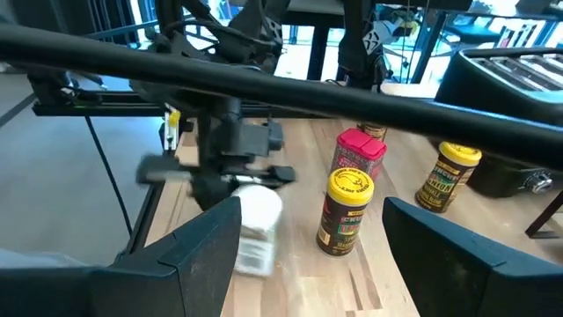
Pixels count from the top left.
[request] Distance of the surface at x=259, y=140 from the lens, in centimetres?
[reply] Around 30.6 centimetres
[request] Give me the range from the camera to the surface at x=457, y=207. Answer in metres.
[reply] Around 0.436 metres
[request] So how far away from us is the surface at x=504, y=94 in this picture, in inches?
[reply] Around 15.8 inches
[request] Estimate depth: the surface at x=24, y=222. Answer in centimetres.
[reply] Around 139.8 centimetres
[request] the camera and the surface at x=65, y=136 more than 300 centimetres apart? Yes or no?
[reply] No
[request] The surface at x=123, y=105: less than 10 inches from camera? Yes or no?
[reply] No
